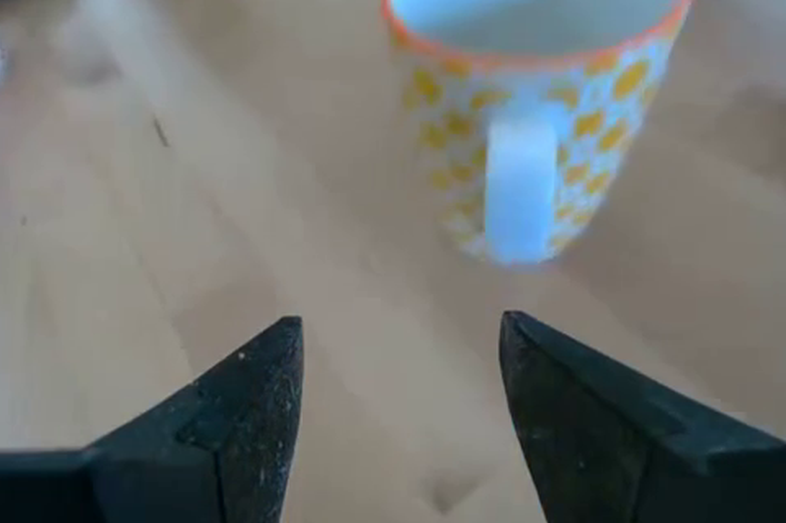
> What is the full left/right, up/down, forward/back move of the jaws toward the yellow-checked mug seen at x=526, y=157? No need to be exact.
The yellow-checked mug seen at x=526, y=157 is 3 cm right, 3 cm up and 4 cm forward.
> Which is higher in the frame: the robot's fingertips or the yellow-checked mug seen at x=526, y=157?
In the frame, the yellow-checked mug seen at x=526, y=157 appears higher than the robot's fingertips.
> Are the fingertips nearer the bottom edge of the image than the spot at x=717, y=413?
No.
